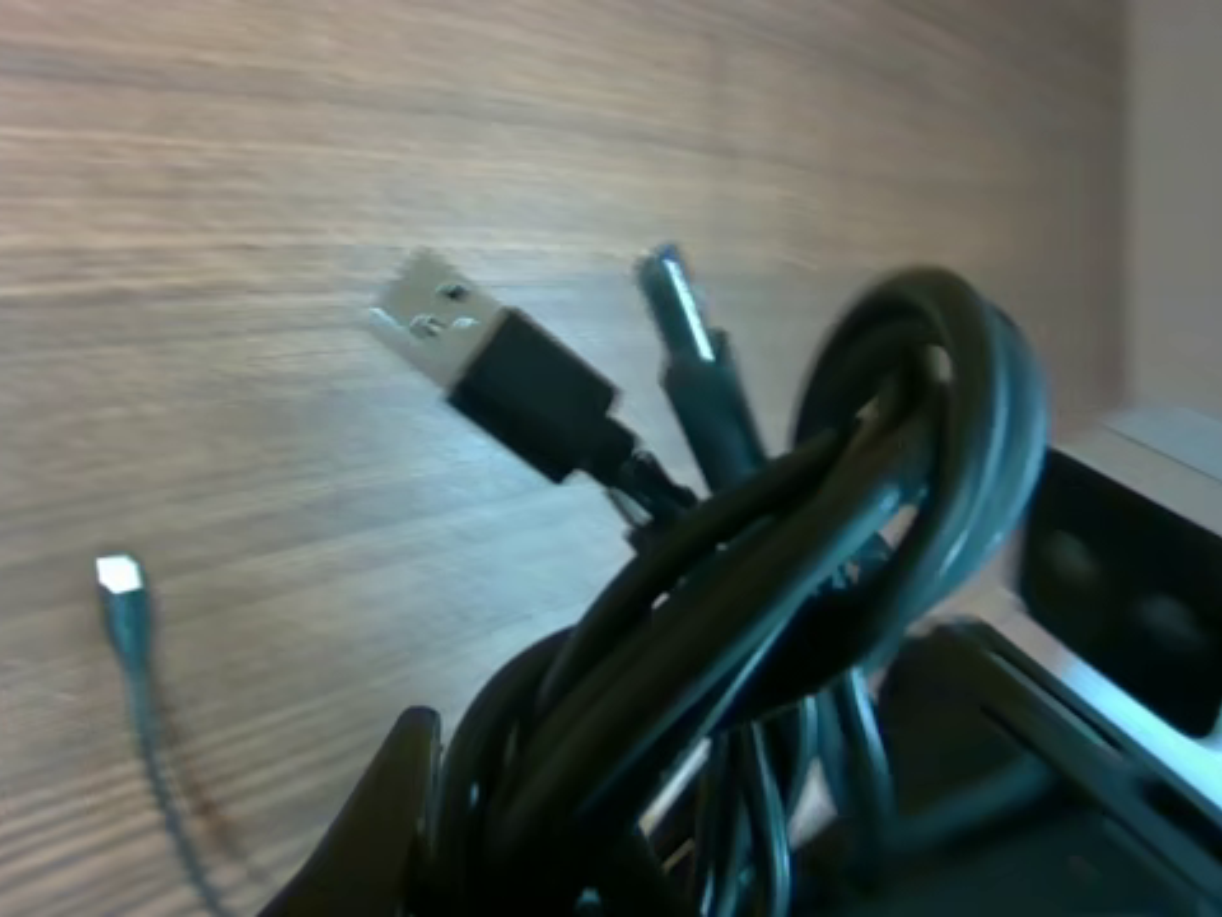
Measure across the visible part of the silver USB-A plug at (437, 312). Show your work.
Physical size ~ 1.3 cm
Endpoints: (403, 358), (463, 279)
Size in pixels = sqrt((463 - 403)**2 + (358 - 279)**2) = 99 px
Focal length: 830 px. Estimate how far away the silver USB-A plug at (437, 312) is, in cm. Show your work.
Depth = focal length * physical size / size in pixels = 830 * 1.3 / 99 = 10.9 cm
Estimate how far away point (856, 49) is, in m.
0.432
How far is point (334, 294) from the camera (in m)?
0.253
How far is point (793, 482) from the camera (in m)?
0.079
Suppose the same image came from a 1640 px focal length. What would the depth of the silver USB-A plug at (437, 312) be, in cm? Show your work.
Depth = focal length * physical size / size in pixels = 1640 * 1.3 / 99 = 21.5 cm
